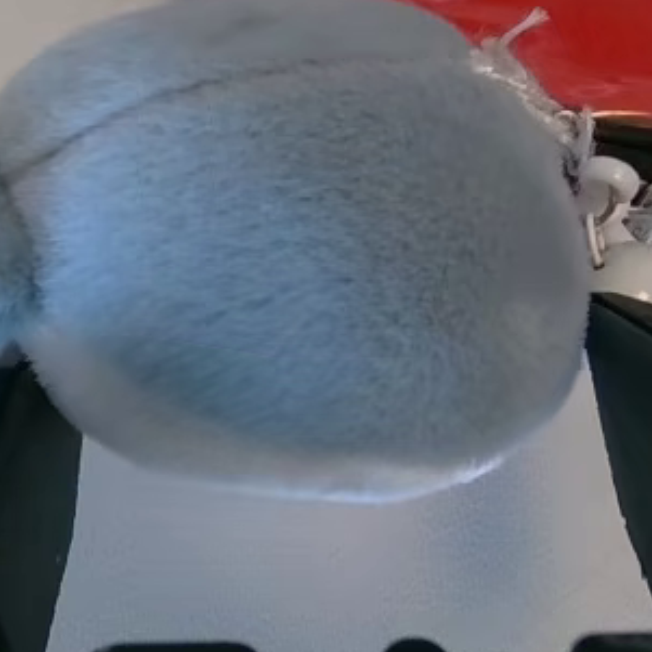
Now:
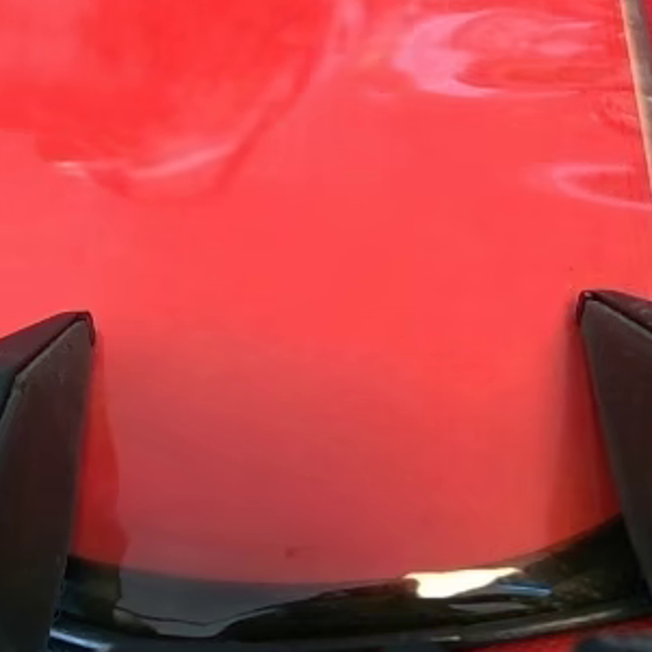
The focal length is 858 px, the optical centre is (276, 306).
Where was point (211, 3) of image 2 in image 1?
out of view
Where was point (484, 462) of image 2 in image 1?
out of view
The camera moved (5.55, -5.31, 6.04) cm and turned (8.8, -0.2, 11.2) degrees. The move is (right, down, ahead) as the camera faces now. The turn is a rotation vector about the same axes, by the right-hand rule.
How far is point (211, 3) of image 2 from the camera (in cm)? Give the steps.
In image 1: out of view, so can't triangulate
Depth by eye ≈ 16.3 cm
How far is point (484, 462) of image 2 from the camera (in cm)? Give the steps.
In image 1: out of view, so can't triangulate
Depth by eye ≈ 11.5 cm
